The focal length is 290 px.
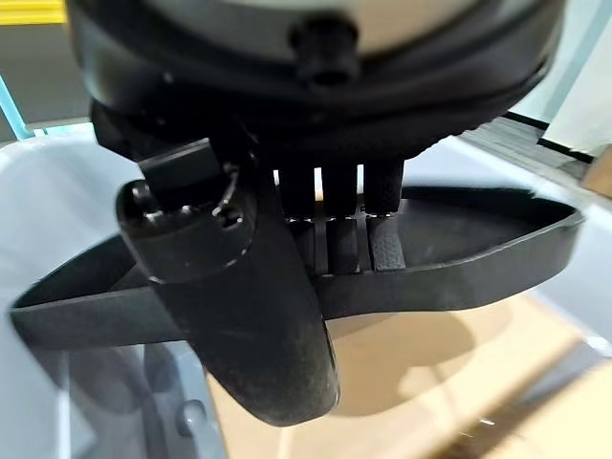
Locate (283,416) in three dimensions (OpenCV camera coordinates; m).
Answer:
(-0.007, 0.058, 0.093)

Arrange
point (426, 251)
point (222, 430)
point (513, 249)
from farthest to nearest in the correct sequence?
point (222, 430)
point (426, 251)
point (513, 249)

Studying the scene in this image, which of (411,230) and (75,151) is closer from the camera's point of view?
(411,230)

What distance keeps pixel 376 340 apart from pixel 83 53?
0.185 meters

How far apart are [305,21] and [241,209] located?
0.034 metres

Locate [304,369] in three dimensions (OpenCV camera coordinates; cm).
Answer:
(0.0, 3.9, 8.5)

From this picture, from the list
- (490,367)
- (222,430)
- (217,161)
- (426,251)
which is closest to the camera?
(217,161)

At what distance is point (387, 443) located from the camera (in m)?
0.143

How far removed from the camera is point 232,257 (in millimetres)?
62

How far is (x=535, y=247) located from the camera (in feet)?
0.347

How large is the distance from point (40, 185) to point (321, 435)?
299 millimetres

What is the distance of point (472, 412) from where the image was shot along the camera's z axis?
0.501ft

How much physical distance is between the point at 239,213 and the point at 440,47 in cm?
4.6

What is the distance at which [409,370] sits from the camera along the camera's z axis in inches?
6.66

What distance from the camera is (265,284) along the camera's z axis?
68mm

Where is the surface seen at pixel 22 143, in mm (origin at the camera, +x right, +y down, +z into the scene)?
(-234, -78, 234)

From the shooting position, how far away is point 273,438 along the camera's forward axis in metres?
0.144

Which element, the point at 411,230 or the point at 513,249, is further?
the point at 411,230

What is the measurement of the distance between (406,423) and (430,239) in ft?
0.321

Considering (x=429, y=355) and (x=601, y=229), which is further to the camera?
(x=601, y=229)

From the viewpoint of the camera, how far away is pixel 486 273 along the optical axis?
0.329 ft

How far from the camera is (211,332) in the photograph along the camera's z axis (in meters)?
0.071
